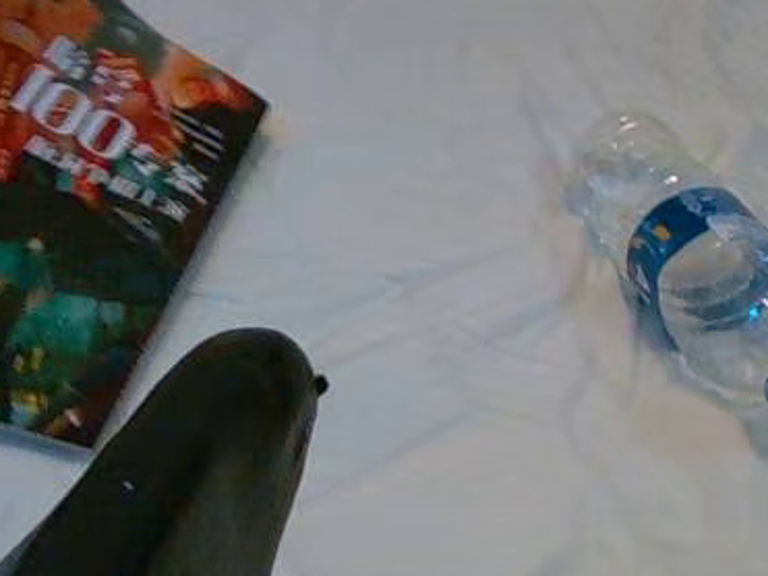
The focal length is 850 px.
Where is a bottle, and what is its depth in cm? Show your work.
Pixel: (704, 268)
Opposite edges: (658, 320), (764, 227)
Apparent size = √((764 − 658)² + (320 − 227)²) = 141 px
Real size ≈ 5.9 cm
Depth = focal length × real size / apparent size = 850 × 5.9 / 141 = 35.6 cm
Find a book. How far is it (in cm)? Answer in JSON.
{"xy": [50, 150], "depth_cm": 32.6}
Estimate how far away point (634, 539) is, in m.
0.302
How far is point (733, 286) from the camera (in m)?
0.351
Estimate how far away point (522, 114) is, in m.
0.491
